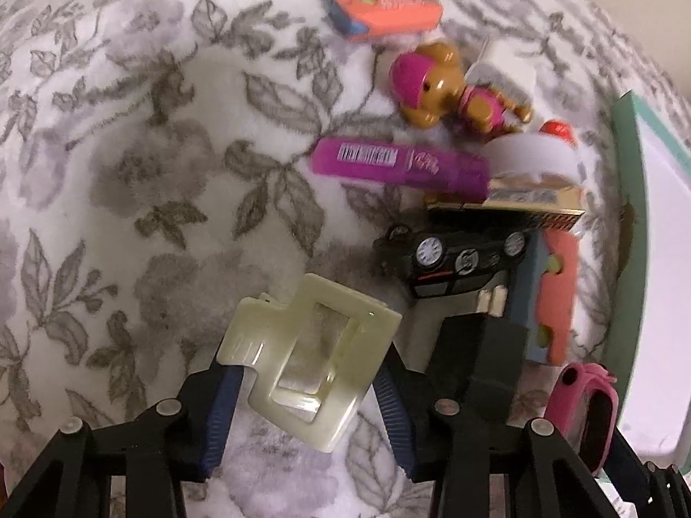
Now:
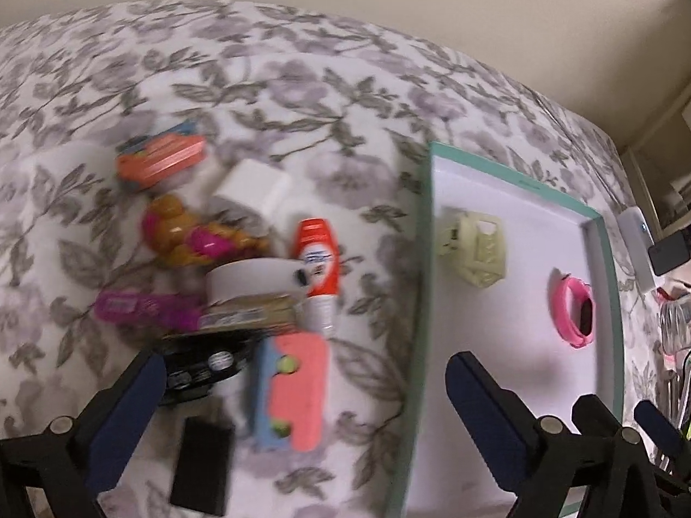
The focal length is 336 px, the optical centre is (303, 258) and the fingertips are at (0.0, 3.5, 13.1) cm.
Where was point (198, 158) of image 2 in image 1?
[431, 26]
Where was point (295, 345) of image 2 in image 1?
[562, 244]
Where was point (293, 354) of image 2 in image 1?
[558, 253]
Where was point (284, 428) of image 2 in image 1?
[545, 336]
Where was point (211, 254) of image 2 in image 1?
[497, 122]
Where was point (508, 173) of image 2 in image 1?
[672, 143]
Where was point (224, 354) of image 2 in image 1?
[518, 236]
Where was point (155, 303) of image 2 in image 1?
[432, 158]
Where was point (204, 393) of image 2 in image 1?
[478, 286]
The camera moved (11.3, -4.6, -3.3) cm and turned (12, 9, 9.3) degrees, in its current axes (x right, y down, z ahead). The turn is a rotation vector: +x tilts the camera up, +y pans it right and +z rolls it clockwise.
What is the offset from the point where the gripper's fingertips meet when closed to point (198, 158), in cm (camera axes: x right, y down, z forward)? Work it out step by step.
Same point in image 1: (431, 26)
Lens distortion: too large to triangulate
Estimated depth: about 24.3 cm
Right of the camera: about -8.2 cm
Down from the camera: about -7.8 cm
Offset = (right, down, depth) - fingertips = (-8.2, -7.8, 24.3) - (0.0, 3.5, 13.1) = (-8.2, -11.3, 11.2) cm
Would the fingertips close on that exact spot? no
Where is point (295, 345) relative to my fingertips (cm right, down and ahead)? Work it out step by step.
Same point in image 1: (562, 244)
Lens distortion: too large to triangulate
Estimated depth: about 18.6 cm
Right of the camera = (x - centre x) * depth / focal length = (295 - 303) * 18.6 / 336 = -0.4 cm
Down from the camera = (y - centre y) * depth / focal length = (345 - 258) * 18.6 / 336 = 4.8 cm
Offset = (right, down, depth) - fingertips = (-0.4, 4.8, 18.6) - (0.0, 3.5, 13.1) = (-0.4, 1.3, 5.5) cm
Would the fingertips close on that exact spot? no
